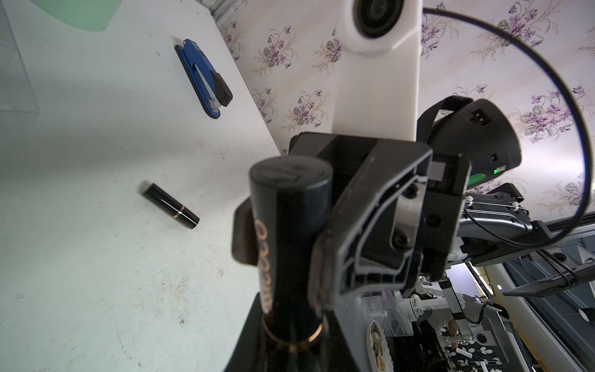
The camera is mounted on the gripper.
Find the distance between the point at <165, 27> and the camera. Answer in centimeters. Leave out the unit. 43.9
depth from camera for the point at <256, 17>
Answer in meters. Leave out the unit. 0.700
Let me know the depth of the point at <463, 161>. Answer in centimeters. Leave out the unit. 10.8
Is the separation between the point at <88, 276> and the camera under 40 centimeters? yes
